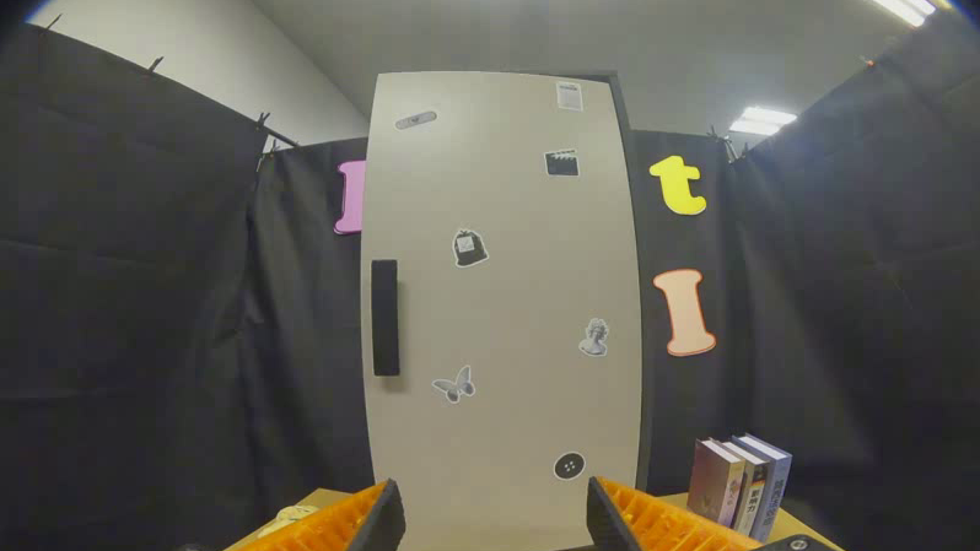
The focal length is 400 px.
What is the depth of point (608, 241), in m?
0.479
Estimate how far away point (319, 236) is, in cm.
113.0
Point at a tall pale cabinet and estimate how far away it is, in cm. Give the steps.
Location: (502, 312)
Edges: (360, 314), (642, 320)
Apparent size = √((642 − 360)² + (320 − 314)²) = 282 px
Actual size ≈ 34.3 cm
Depth = focal length × actual size / apparent size = 400 × 34.3 / 282 = 48.7 cm
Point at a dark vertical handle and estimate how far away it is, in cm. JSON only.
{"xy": [385, 317], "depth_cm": 45.9}
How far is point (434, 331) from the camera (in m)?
0.481
